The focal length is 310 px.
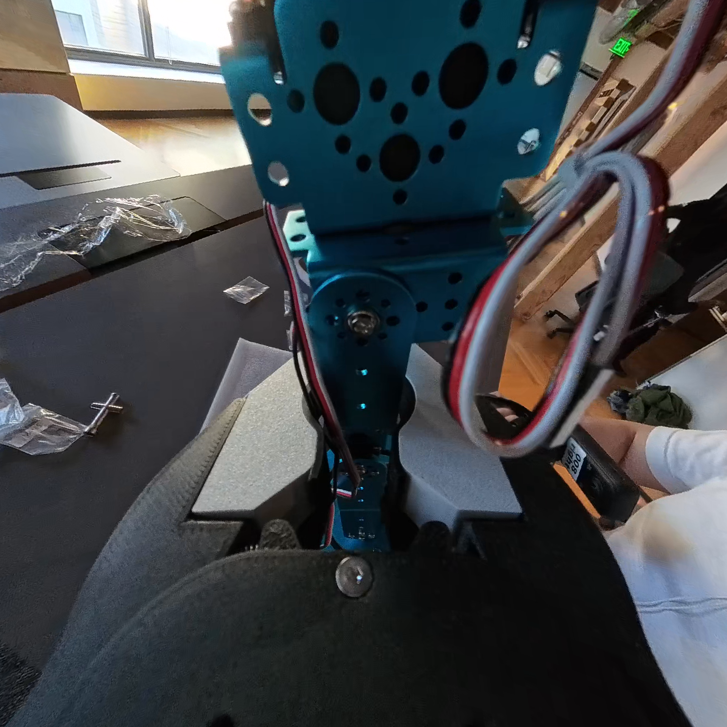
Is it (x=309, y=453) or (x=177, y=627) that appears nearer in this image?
(x=177, y=627)

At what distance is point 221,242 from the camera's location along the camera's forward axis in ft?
1.777

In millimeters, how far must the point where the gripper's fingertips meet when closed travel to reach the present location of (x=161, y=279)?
425

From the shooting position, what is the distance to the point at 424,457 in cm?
7.5

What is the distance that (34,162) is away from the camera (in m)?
1.095

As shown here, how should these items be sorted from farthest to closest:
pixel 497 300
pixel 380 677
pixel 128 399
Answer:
1. pixel 128 399
2. pixel 497 300
3. pixel 380 677

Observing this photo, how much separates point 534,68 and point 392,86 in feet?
0.079

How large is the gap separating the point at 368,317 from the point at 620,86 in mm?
7591

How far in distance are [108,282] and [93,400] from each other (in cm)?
18.5

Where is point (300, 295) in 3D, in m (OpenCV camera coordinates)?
(-0.015, -0.017, 0.075)

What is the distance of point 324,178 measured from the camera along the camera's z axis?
0.064m

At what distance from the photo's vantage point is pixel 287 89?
0.178 ft

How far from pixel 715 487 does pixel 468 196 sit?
43.9cm

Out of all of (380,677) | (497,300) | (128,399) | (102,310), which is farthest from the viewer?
(102,310)

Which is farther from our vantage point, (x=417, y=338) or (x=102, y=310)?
(x=102, y=310)

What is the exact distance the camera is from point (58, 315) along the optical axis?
0.356m

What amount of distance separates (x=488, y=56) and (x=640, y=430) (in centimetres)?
60.0

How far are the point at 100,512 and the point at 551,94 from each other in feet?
1.225

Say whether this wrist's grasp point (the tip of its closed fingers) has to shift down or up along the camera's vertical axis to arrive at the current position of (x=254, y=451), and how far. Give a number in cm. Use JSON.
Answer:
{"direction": "down", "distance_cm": 3.7}

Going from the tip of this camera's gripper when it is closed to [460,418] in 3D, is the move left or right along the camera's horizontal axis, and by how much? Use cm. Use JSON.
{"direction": "right", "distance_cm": 2.2}

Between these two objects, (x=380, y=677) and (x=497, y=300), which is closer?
(x=380, y=677)

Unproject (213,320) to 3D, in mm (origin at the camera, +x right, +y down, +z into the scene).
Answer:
(-211, -61, 429)

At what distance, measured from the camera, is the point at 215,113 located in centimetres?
368.6

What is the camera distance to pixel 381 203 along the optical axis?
0.218 feet

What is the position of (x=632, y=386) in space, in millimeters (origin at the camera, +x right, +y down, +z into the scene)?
(2635, 228, 2991)

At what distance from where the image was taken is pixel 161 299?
42.1cm

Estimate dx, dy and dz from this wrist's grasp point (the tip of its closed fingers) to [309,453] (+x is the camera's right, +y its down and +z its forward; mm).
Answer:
(-13, 37, -76)
